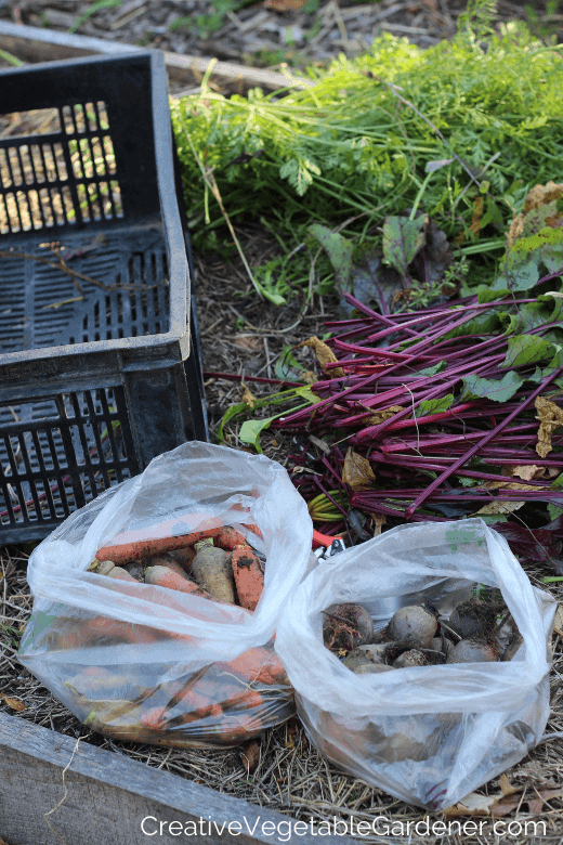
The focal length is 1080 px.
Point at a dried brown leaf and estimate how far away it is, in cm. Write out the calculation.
Pixel: (473, 805)
Edge pixels: (444, 813), (502, 796)
Apparent span = sqrt((502 - 444)**2 + (813 - 796)**2) = 60 px
Actual span ~ 5.6 cm
Depth = focal length * actual span / apparent span = 1080 * 5.6 / 60 = 100.8 cm
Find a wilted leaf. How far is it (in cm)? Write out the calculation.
Pixel: (403, 241)
Edge pixels: (395, 269), (408, 219)
Apparent span = sqrt((408 - 395)**2 + (269 - 219)**2) = 52 px
Actual span ~ 7.1 cm
Depth = focal length * actual span / apparent span = 1080 * 7.1 / 52 = 147.5 cm
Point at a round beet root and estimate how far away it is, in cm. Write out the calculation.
Pixel: (347, 627)
Edge pixels: (323, 638), (370, 616)
Apparent span = sqrt((370 - 323)**2 + (638 - 616)**2) = 52 px
Actual span ~ 5.3 cm
Depth = focal length * actual span / apparent span = 1080 * 5.3 / 52 = 110.1 cm
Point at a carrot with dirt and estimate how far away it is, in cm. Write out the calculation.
Pixel: (164, 545)
Edge pixels: (97, 550), (241, 534)
Apparent span = sqrt((241 - 97)**2 + (550 - 534)**2) = 145 px
Actual span ~ 15.4 cm
Depth = focal length * actual span / apparent span = 1080 * 15.4 / 145 = 114.7 cm
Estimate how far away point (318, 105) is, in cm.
171.7
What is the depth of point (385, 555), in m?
1.14
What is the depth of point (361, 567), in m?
1.13
